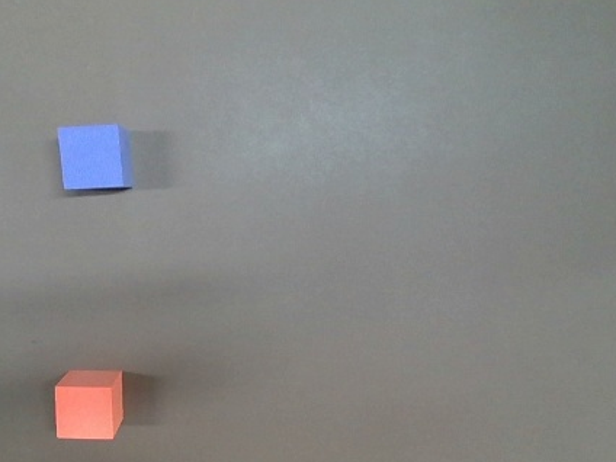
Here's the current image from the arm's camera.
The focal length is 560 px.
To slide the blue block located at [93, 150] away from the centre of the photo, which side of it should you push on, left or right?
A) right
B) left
A) right
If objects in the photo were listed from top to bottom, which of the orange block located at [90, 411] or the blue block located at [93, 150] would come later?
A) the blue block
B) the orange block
B) the orange block
